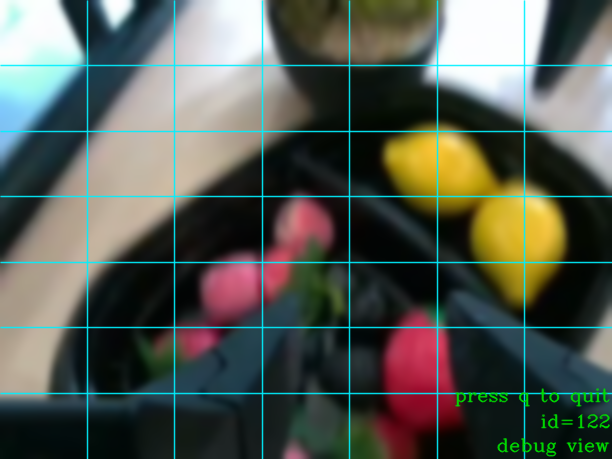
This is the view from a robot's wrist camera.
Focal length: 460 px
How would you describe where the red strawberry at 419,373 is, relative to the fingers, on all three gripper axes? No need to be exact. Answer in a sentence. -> That's 22 mm to the right, 55 mm down and 50 mm forward.
